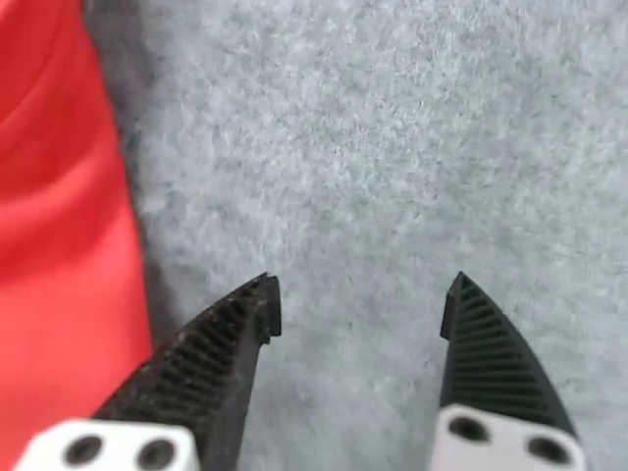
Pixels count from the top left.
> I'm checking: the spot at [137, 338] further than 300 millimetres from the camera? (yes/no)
no
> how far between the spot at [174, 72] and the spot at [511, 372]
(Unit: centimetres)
approximately 14.2 centimetres
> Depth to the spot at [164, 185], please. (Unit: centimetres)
approximately 16.0 centimetres
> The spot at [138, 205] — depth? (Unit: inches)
approximately 6.2 inches
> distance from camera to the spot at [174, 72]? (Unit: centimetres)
approximately 16.0 centimetres
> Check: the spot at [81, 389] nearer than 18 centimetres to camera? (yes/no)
yes
